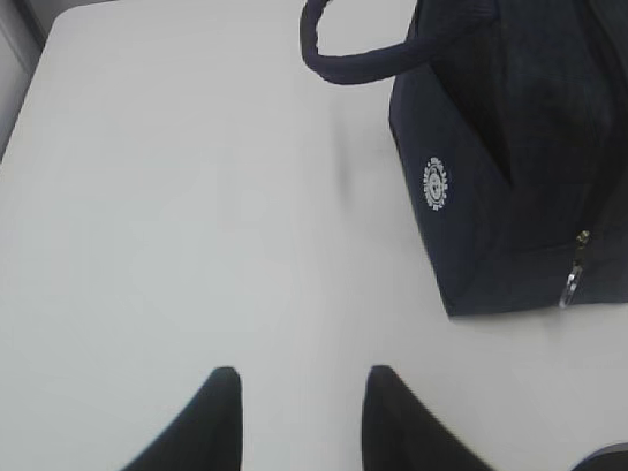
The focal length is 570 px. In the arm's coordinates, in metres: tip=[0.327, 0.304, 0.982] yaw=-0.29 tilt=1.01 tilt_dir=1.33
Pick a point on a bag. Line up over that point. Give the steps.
Bag: at (524, 103)
Where the gripper would land: below the picture
Error right in the picture ~ 0.102 m
Error up in the picture ~ 0.176 m
Picture right, in the arm's axes = (cos(yaw), sin(yaw)) = (cos(-0.29), sin(-0.29)) = (0.958, -0.286)
Picture up, in the arm's axes = (-sin(yaw), cos(yaw)) = (0.286, 0.958)
Move = error right * picture right + error up * picture up = 0.102 * (0.958, -0.286) + 0.176 * (0.286, 0.958) = (0.148, 0.139) m
Target = tip + move = (0.327, 0.304) + (0.148, 0.139) = (0.475, 0.443) m
Length of the move = sqrt(0.148**2 + 0.139**2) = 0.203 m
Lined up to begin with (within 0.02 m)? 0.203 >= 0.02, so no
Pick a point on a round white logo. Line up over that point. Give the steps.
Round white logo: at (434, 175)
Where the gripper would land: below the picture
Error right in the picture ~ 0.080 m
Error up in the picture ~ 0.229 m
Picture right, in the arm's axes = (cos(yaw), sin(yaw)) = (cos(-0.29), sin(-0.29)) = (0.958, -0.286)
Picture up, in the arm's axes = (-sin(yaw), cos(yaw)) = (0.286, 0.958)
Move = error right * picture right + error up * picture up = 0.080 * (0.958, -0.286) + 0.229 * (0.286, 0.958) = (0.142, 0.197) m
Target = tip + move = (0.327, 0.304) + (0.142, 0.197) = (0.469, 0.501) m
Length of the move = sqrt(0.142**2 + 0.197**2) = 0.243 m
Lined up to begin with (within 0.02 m)? 0.243 >= 0.02, so no
